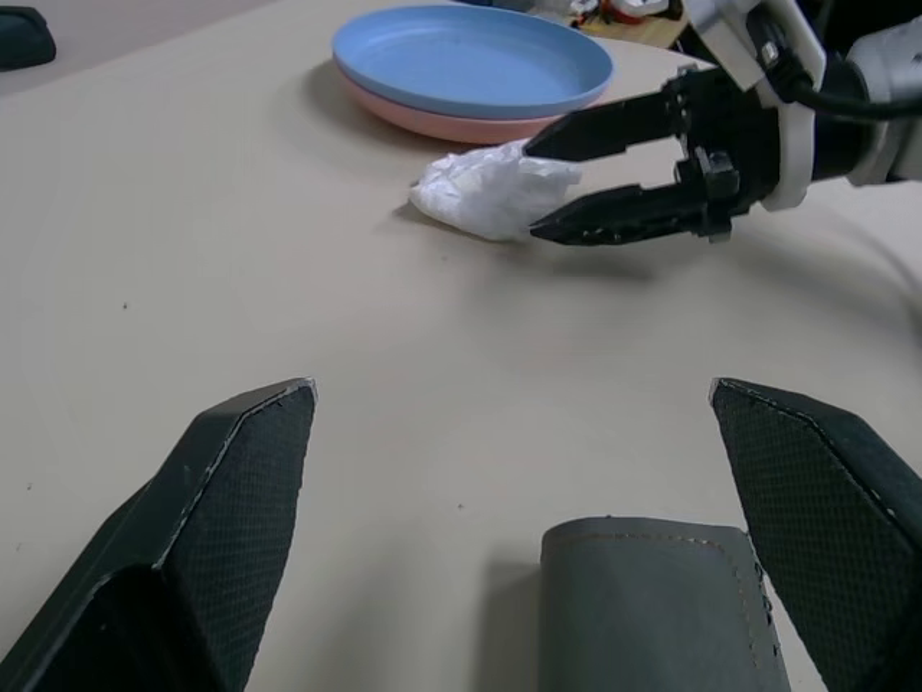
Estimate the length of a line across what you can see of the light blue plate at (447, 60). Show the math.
Actual size ≈ 19.4 cm
Edges: (334, 52), (613, 72)
Size in pixels = √((613 − 334)² + (72 − 52)²) = 280 px
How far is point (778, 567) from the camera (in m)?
0.08
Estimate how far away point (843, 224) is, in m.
0.33
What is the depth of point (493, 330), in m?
0.25
